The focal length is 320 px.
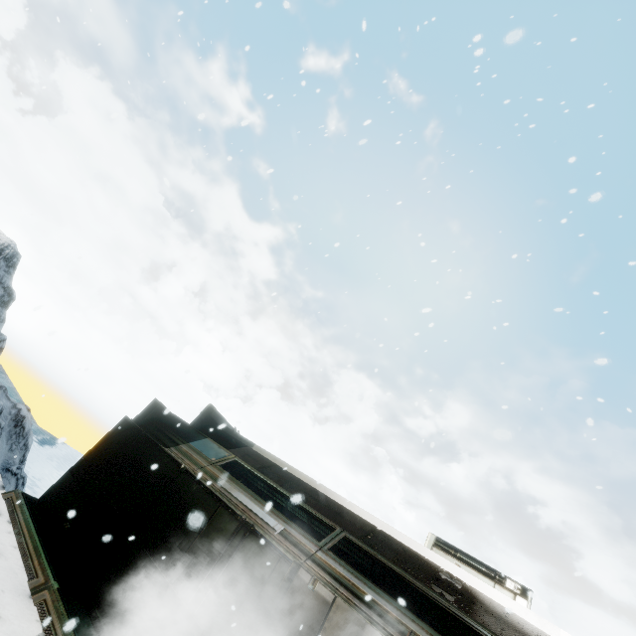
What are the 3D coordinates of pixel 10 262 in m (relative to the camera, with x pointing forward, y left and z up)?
(11.23, 10.86, 1.95)

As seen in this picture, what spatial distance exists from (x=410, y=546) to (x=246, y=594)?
4162 millimetres

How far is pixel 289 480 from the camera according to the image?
9.16m

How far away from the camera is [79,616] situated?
219 inches

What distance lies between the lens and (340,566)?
5.51 meters

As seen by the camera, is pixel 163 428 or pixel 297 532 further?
pixel 163 428

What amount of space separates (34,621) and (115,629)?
4.03 ft

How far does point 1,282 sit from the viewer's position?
1084 centimetres

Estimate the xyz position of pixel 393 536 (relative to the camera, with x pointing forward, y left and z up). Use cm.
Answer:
(774, -183, -531)

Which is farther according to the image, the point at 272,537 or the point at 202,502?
the point at 202,502

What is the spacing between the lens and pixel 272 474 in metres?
9.28

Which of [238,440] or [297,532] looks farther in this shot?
[238,440]

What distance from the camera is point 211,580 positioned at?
18.0ft

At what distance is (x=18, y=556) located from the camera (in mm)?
6191

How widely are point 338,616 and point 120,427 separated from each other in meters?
7.99

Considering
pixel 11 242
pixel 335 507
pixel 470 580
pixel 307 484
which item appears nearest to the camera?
pixel 470 580

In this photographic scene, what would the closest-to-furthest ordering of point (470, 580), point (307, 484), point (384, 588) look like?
point (470, 580) < point (307, 484) < point (384, 588)

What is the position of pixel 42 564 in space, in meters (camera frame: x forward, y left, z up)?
(6.12, 5.30, -4.75)

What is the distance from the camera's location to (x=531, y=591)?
8102mm

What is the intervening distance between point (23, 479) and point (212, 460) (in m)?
8.38

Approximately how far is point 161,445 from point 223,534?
3.33 m

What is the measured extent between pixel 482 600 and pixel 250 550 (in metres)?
4.57

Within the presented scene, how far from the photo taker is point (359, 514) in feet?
27.5
